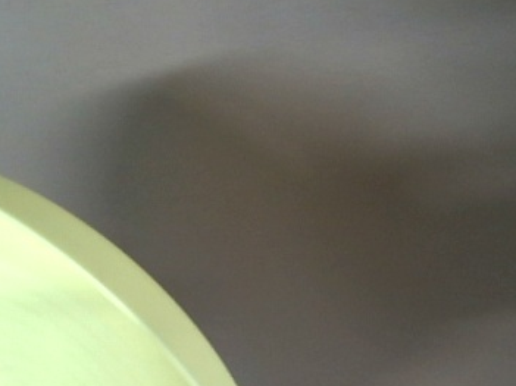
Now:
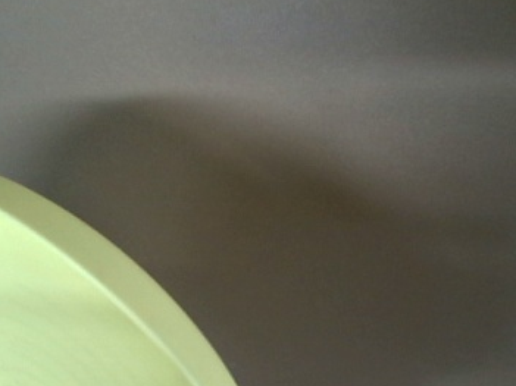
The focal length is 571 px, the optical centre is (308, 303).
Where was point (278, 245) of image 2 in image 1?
[430, 209]
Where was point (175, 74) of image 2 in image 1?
[324, 63]
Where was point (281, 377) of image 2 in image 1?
[437, 339]
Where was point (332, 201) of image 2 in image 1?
[482, 158]
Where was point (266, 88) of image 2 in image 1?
[413, 61]
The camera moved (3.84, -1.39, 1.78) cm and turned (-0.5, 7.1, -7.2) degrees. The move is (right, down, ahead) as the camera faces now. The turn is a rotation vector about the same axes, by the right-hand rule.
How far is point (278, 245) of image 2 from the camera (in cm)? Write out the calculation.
Same point in image 1: (430, 209)
Lens distortion: small
With the camera's turn undone = (430, 209) rotated by (0.5, -7.1, 7.2) degrees = (369, 217)
Parallax in x = 369 - 278 = 91 px
Pixels from centre = 369 - 308 = 61 px
Depth = (focal length × move right - pixels from centre × move ahead) / parallax = (571 × 3.84 - 61 × 1.78) / 91 = (2192.64 - 108.58) / 91 = 2084.06 / 91 = 22.9 cm
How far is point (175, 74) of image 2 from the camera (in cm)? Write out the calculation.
Same point in image 1: (324, 63)
Lens distortion: small
With the camera's turn undone = (324, 63) rotated by (0.5, -7.1, 7.2) degrees = (284, 56)
Parallax in x = 284 - 175 = 109 px
Pixels from centre = 284 - 308 = -24 px
Depth = (focal length × move right - pixels from centre × move ahead) / parallax = (571 × 3.84 - (-24) × 1.78) / 109 = (2192.64 - (-42.72)) / 109 = 2235.36 / 109 = 20.5 cm
